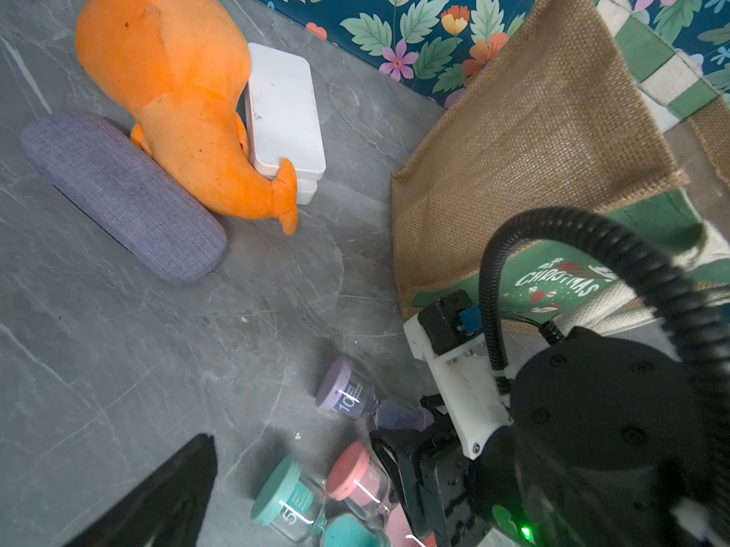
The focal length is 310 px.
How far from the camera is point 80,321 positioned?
0.227 m

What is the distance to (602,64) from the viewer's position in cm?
17.5

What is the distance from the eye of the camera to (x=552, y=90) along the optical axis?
197 mm

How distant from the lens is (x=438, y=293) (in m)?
0.299

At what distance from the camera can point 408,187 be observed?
1.142ft

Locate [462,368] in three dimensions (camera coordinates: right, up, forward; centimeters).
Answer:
(5.7, -5.2, 17.8)

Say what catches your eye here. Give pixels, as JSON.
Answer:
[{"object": "grey-blue glasses case", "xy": [123, 193]}]

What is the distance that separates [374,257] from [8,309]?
0.292 metres

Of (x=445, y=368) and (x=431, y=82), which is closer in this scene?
(x=445, y=368)

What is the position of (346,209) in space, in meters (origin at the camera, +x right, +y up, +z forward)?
(-0.022, 0.069, 0.357)

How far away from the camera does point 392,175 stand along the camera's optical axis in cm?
40.1

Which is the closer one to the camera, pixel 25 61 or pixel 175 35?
pixel 175 35

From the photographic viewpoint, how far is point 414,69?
1.610 feet

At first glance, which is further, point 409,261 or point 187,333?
point 409,261

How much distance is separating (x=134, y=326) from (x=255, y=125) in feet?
0.610

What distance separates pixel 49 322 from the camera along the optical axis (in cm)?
21.9

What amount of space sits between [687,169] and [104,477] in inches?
22.24

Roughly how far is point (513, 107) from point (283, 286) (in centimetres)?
23.7
